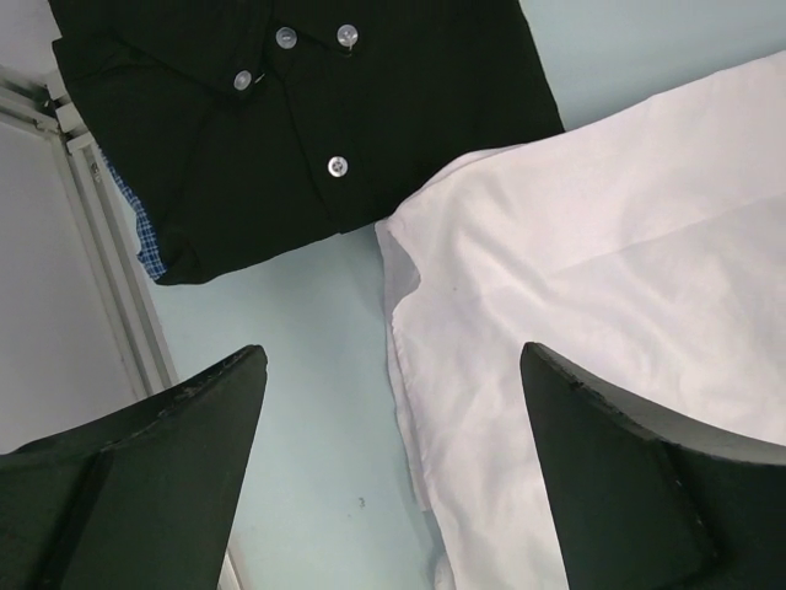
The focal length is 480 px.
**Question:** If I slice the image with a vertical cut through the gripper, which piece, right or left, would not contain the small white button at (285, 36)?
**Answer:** Right.

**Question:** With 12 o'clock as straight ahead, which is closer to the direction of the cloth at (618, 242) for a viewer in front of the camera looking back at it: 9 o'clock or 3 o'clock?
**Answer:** 9 o'clock.

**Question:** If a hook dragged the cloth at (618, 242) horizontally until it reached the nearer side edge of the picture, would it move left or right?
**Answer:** Right.

